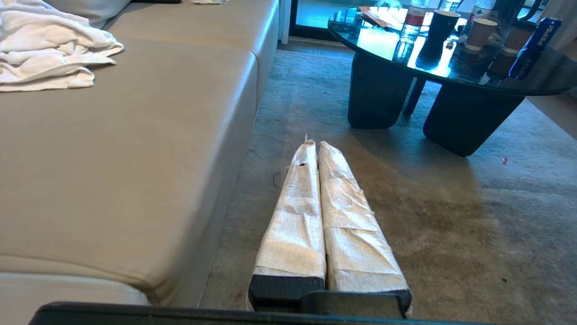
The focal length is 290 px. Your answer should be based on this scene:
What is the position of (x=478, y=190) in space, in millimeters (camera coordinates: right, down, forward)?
(736, 92, 1120)

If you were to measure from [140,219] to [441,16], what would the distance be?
115.7 cm

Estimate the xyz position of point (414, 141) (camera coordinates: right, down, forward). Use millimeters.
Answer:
(585, -120, 1344)

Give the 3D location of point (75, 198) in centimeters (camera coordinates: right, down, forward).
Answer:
(-28.7, 4.3, 38.8)

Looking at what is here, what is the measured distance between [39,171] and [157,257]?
240 millimetres

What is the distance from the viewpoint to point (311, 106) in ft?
4.906

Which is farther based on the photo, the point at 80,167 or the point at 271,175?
the point at 271,175

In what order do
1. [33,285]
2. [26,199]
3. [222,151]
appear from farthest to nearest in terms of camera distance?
1. [222,151]
2. [26,199]
3. [33,285]

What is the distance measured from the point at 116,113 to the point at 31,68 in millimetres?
249

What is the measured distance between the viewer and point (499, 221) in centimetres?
100.8

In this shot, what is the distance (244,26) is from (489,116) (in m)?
0.996

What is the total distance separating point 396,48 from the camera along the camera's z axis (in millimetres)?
1003

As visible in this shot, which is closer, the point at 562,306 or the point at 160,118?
the point at 160,118

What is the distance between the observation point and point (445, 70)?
2.878ft

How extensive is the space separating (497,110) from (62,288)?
4.408ft

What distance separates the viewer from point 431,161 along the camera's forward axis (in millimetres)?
1231

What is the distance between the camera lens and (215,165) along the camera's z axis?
494mm

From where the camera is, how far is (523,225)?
1.005 metres

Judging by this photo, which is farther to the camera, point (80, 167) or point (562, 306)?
point (562, 306)

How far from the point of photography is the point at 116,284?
1.030 ft

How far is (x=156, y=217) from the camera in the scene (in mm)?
383

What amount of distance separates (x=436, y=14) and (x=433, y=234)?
0.775 metres

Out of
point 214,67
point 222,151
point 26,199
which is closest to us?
point 26,199
